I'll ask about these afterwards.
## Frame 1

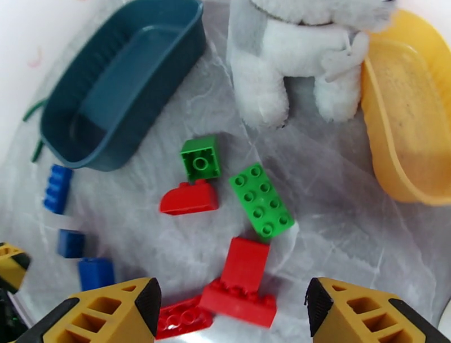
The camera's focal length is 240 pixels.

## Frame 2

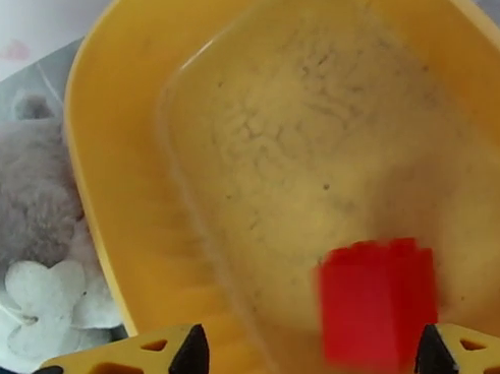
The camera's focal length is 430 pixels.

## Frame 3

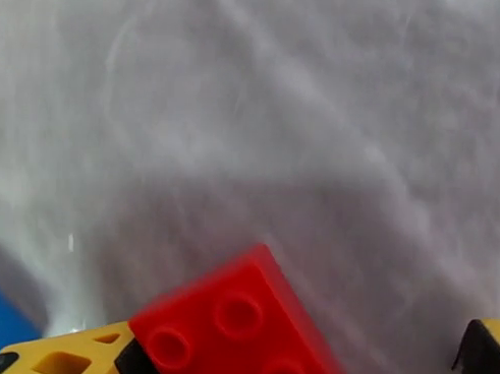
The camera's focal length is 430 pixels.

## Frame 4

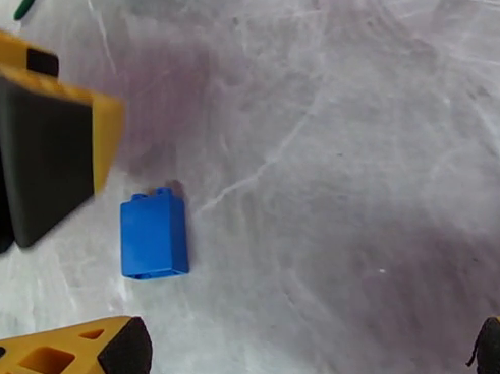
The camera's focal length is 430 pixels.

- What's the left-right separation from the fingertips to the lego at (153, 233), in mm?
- Roughly 75 mm to the left.
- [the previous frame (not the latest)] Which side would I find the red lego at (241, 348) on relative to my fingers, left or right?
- Left, no doubt.
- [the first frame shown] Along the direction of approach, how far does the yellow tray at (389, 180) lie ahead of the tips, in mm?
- Close to 93 mm.
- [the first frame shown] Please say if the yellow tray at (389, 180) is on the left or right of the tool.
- From what I can see, right.
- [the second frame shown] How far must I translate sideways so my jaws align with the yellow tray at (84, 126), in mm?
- 107 mm to the left to line up with the yellow tray at (84, 126).
